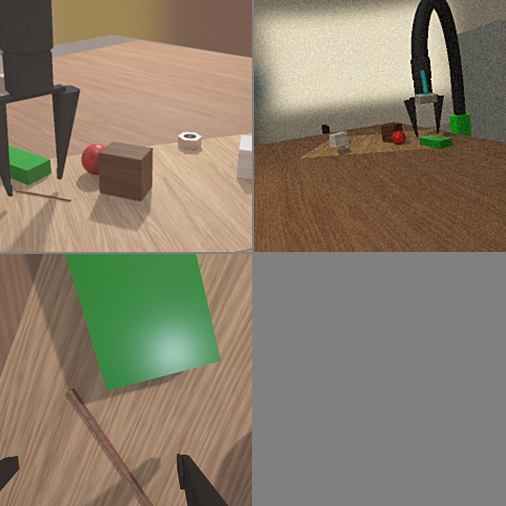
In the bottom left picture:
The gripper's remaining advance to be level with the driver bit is 10 millimetres.
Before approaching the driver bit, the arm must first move 4 millimetres right and 0 millimetres up.
